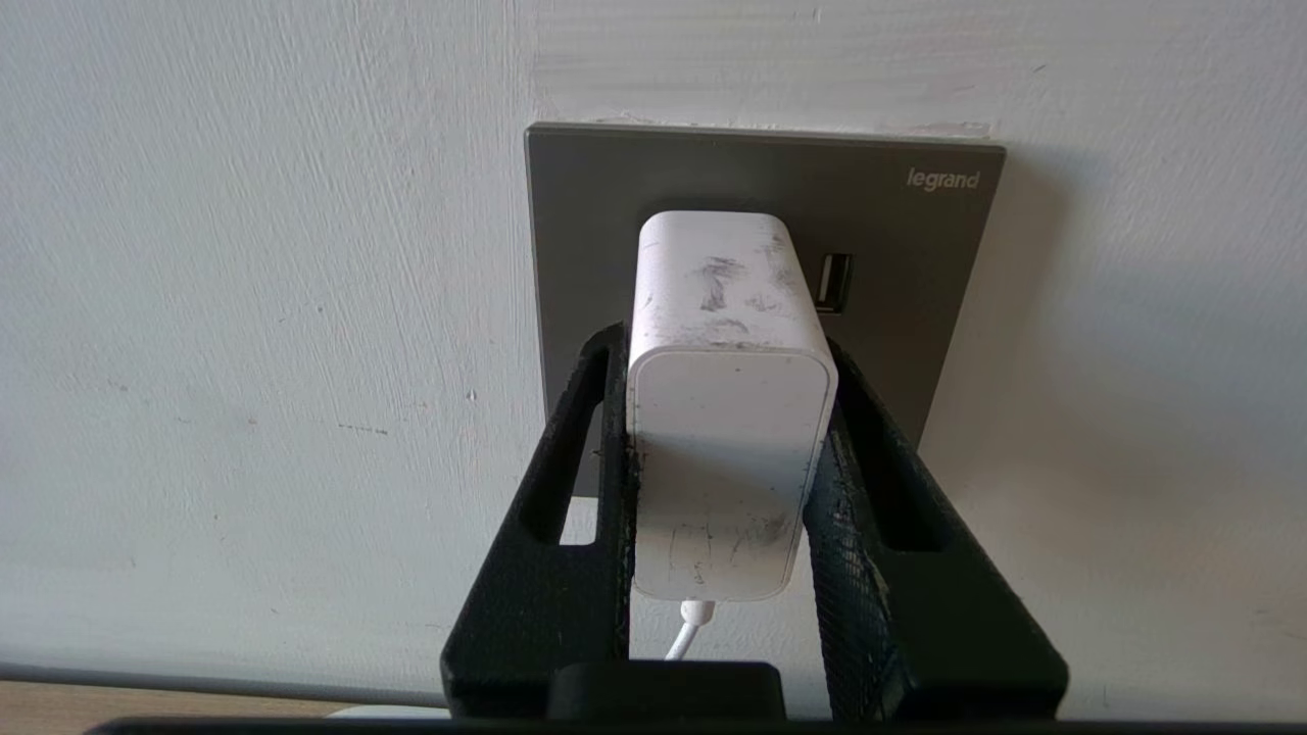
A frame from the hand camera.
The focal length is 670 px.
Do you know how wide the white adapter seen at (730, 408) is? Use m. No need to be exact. I'd say 0.03 m.
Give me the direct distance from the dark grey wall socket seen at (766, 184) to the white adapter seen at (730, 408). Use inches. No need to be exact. roughly 2 in
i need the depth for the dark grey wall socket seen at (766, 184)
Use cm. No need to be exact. About 13 cm.
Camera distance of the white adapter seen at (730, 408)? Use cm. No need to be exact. Looks like 10 cm.
